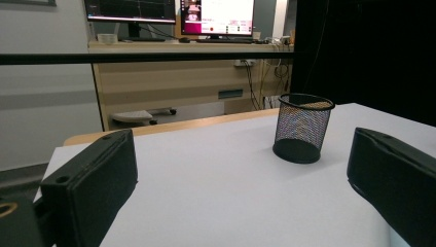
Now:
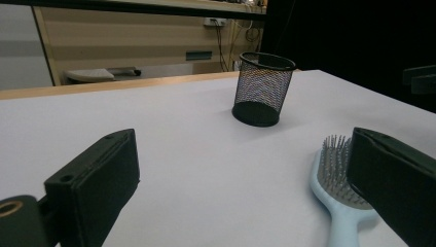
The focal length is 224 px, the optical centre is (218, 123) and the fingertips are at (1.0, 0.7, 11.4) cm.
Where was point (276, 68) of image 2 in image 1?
[314, 108]
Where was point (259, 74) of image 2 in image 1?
[298, 114]
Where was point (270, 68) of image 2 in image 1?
[309, 108]
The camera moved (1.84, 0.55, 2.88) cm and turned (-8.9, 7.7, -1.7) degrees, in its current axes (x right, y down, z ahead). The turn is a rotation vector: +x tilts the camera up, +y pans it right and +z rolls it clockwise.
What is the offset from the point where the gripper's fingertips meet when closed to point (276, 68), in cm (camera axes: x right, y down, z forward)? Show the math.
Match in image 1: (314, 108)
Lens distortion: small
With the camera's turn undone = (314, 108) rotated by (8.9, -7.7, 1.7) degrees = (283, 76)
Disparity in y = 76 - 68 = 8 px, too small to triangulate
Estimated depth ~ 30.7 cm
Right of the camera = (x - centre x) * depth / focal length = (276 - 218) * 30.7 / 224 = 7.9 cm
Down from the camera = (y - centre y) * depth / focal length = (68 - 123) * 30.7 / 224 = -7.5 cm
From the fingertips = (right, down, depth) - fingertips = (7.9, -7.5, 30.7) - (1.0, 0.7, 11.4) = (6.9, -8.2, 19.3) cm
Would the fingertips close on that exact spot? no
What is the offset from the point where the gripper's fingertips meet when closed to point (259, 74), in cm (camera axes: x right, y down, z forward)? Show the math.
Match in image 1: (298, 114)
Lens distortion: small
With the camera's turn undone = (298, 114) rotated by (8.9, -7.7, 1.7) degrees = (267, 82)
Disparity in x = 267 - 259 = 8 px, too small to triangulate
Estimated depth ~ 32.0 cm
Right of the camera = (x - centre x) * depth / focal length = (259 - 218) * 32.0 / 224 = 5.9 cm
Down from the camera = (y - centre y) * depth / focal length = (74 - 123) * 32.0 / 224 = -7.0 cm
From the fingertips = (right, down, depth) - fingertips = (5.9, -7.0, 32.0) - (1.0, 0.7, 11.4) = (4.9, -7.7, 20.6) cm
Would the fingertips close on that exact spot? no
